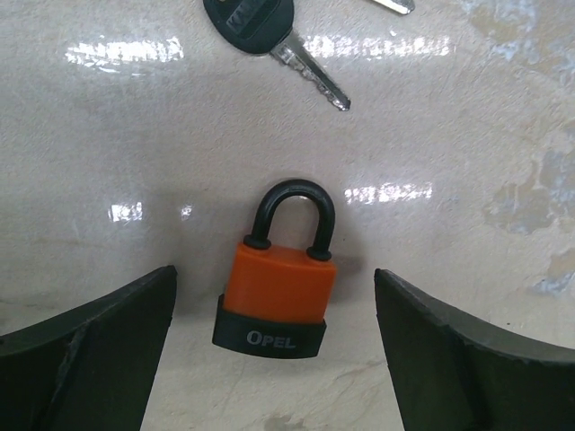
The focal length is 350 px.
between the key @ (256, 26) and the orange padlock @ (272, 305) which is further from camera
The orange padlock is further.
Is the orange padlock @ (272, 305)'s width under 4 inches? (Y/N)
Y.
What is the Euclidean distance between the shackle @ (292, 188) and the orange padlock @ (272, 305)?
It comes to 1.8 inches.
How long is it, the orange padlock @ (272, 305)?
Estimated 2.9 inches.
